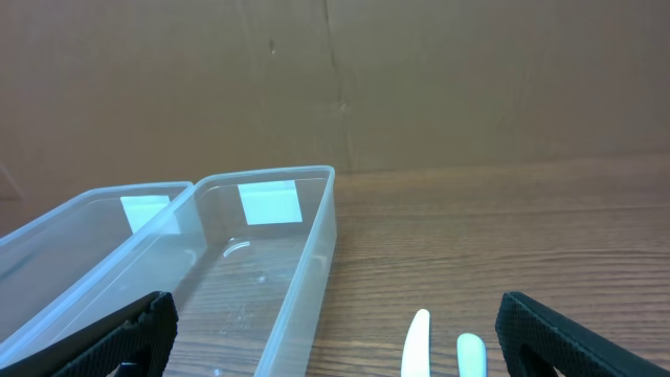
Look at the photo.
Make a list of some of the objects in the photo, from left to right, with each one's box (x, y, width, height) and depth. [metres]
clear plastic bin: [0, 182, 193, 186], 0.426 m
clear plastic bin: [45, 167, 291, 209], 0.450 m
white plastic knife: [401, 309, 29, 68], 0.277 m
white plastic utensil: [456, 333, 31, 44], 0.276 m

